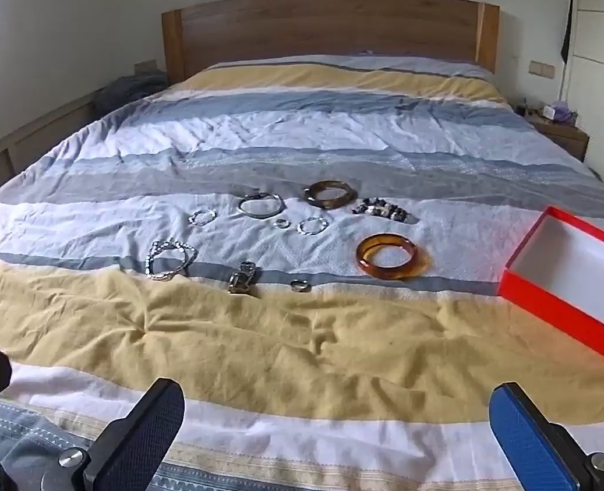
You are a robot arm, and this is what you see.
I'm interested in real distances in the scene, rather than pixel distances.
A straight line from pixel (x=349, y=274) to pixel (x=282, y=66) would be 1.37 m long.
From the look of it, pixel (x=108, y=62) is 1.81 m from the camera.
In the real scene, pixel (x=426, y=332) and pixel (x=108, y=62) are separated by 2.37 m, point to point.
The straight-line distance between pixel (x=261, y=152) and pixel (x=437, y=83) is 1.02 m.
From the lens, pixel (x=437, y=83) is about 1.35 m away.
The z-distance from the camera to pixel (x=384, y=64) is 1.46 m.
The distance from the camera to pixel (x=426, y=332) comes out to 0.32 m.
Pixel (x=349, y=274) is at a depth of 0.41 m.
